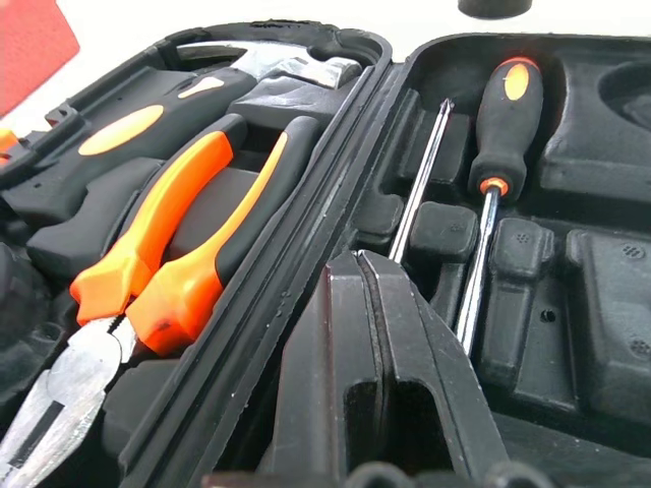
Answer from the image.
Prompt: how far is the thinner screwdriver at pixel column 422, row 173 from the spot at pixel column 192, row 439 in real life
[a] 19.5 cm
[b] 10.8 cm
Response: [b] 10.8 cm

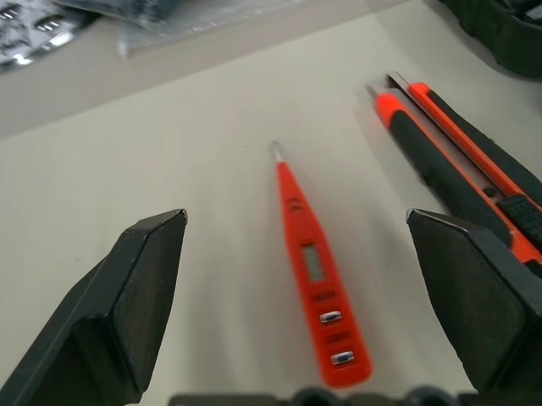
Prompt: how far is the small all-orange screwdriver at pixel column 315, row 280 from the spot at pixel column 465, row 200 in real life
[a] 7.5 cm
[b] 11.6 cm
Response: [a] 7.5 cm

